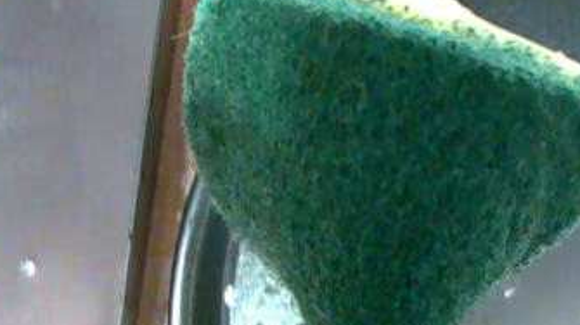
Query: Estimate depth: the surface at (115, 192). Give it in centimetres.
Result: Its depth is about 23.2 centimetres.
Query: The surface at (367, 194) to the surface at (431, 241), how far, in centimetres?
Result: About 1.0 centimetres apart.
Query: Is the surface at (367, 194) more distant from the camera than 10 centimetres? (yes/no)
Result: no
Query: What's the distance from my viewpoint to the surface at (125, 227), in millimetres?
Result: About 234 millimetres from the camera.
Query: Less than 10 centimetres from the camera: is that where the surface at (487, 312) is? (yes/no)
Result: no
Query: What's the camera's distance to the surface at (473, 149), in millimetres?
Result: Depth: 68 millimetres.
